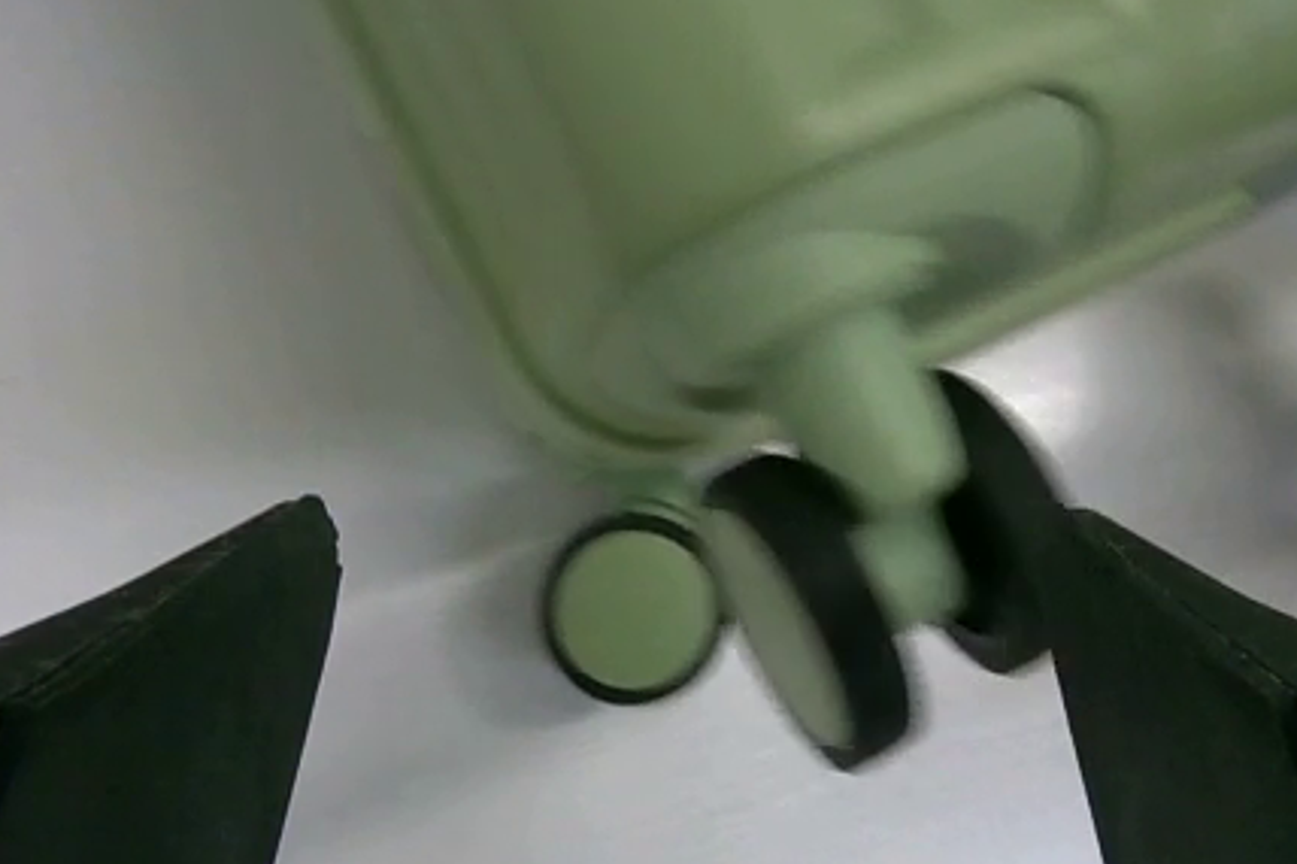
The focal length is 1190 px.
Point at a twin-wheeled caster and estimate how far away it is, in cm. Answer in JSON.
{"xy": [631, 607], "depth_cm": 34.0}
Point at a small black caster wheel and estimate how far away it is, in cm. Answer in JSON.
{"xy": [813, 622], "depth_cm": 18.0}
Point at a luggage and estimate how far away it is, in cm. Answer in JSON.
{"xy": [813, 16], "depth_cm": 16.6}
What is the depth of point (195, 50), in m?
0.39
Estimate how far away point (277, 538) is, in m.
0.13
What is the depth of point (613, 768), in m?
0.37
